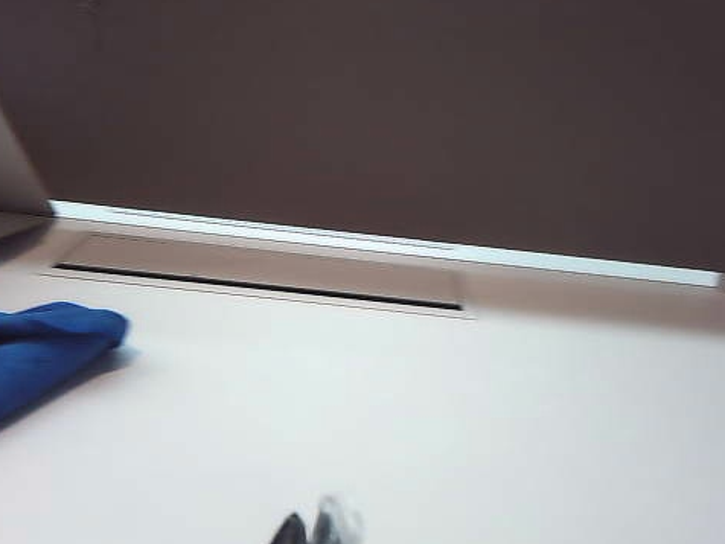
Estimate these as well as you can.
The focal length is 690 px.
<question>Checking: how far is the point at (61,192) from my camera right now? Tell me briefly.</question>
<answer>740 mm from the camera.</answer>
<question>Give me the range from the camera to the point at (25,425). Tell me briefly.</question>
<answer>Approximately 417 mm.</answer>
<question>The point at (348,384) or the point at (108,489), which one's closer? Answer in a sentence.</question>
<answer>The point at (108,489) is in front.</answer>
